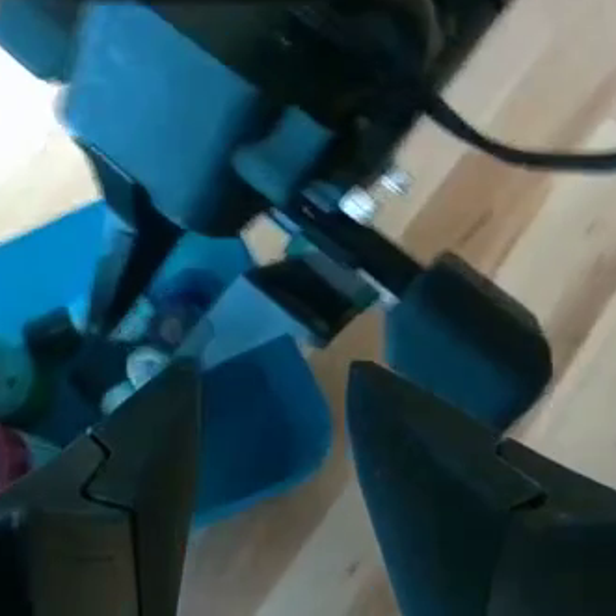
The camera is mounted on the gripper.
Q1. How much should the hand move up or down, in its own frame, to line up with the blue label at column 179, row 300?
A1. Down: 0.037 metres.

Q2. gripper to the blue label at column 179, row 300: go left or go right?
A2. Left.

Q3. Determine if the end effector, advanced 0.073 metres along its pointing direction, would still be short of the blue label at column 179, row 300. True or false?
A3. True.

